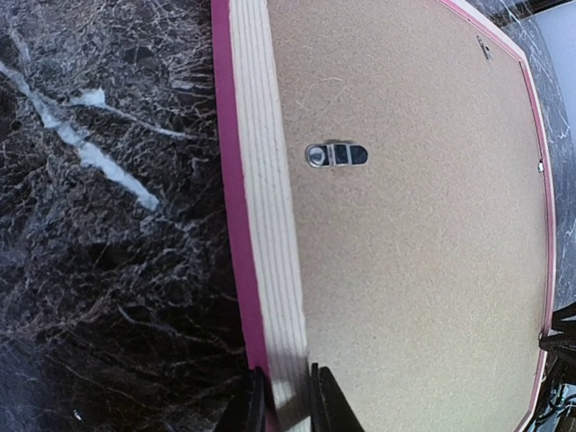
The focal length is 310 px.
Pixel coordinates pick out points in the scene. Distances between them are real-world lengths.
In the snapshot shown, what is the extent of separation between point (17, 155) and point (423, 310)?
17.0cm

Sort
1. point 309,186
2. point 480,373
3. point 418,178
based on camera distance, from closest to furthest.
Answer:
point 309,186 < point 418,178 < point 480,373

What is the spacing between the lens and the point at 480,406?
0.524 ft

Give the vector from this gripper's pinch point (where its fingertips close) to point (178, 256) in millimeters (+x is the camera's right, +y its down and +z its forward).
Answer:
(-34, -42, 1)

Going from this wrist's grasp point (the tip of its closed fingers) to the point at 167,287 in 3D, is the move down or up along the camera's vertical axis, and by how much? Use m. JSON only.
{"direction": "up", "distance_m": 0.032}

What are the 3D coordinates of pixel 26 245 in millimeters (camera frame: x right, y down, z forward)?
(-76, 8, 71)

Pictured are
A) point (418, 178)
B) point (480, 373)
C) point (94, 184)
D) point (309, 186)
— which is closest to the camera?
point (94, 184)

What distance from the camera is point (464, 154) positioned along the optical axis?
14.8cm

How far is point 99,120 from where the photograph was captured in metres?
0.082

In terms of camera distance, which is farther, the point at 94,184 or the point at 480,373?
the point at 480,373

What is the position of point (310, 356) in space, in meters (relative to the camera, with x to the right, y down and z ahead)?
(0.011, 0.050, 0.103)

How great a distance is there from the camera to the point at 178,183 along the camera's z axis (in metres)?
0.094

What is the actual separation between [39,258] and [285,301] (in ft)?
0.250

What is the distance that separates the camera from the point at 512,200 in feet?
0.583

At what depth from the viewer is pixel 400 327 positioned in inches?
4.79

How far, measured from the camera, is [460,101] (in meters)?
0.151

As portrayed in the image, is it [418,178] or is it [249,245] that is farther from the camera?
[418,178]

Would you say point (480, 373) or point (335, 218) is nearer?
point (335, 218)

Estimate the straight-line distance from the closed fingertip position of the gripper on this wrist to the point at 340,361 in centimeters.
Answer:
2.6

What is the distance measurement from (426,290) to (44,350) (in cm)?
15.3

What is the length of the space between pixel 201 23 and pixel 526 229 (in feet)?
0.850

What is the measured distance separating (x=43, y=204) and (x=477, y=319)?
8.43 inches

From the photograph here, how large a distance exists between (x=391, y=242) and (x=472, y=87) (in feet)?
0.417

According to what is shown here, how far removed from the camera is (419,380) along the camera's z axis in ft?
0.418

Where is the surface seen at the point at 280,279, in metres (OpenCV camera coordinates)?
(0.000, 0.018, 0.087)

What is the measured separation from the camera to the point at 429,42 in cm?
14.3

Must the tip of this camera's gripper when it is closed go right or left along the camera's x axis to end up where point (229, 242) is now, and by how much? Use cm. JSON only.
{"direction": "left", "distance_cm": 1.9}
